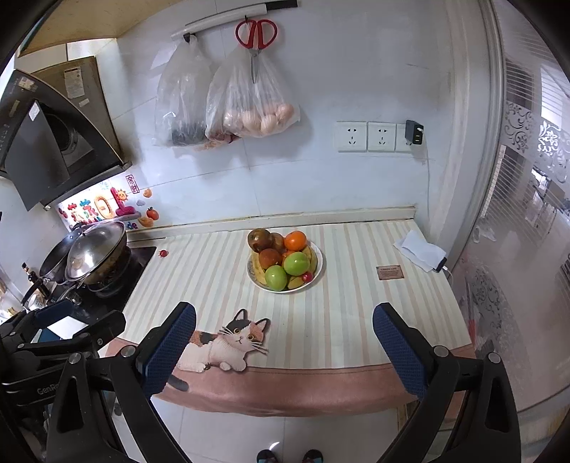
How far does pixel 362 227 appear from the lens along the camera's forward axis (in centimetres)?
70.8

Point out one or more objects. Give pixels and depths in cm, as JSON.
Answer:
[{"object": "folded white cloth", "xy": [420, 250], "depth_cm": 55.5}, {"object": "white plate", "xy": [319, 256], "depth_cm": 60.0}, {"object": "small red tomato", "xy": [307, 276], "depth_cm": 52.6}, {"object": "small brown coaster", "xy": [389, 272], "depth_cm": 54.9}]

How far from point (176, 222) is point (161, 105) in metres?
0.497

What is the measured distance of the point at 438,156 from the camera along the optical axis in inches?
20.98

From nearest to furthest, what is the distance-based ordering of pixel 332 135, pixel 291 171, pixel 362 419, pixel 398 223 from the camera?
pixel 332 135
pixel 291 171
pixel 398 223
pixel 362 419

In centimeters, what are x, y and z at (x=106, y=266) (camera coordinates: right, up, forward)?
(-57.4, -7.9, 54.5)

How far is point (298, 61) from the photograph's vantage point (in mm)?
416

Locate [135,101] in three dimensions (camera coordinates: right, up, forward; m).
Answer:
(-0.459, 0.438, 0.465)

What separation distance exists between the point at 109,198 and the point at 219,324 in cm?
74.2

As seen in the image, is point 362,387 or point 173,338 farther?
point 362,387

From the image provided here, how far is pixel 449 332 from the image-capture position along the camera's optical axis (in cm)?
38.0

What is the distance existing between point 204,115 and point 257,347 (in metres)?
0.556

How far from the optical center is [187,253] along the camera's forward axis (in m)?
0.731

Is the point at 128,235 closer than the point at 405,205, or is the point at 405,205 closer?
the point at 405,205

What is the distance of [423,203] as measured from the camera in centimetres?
66.5

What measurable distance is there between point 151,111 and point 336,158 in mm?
590

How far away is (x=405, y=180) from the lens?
24.53 inches

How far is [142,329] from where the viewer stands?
504 mm
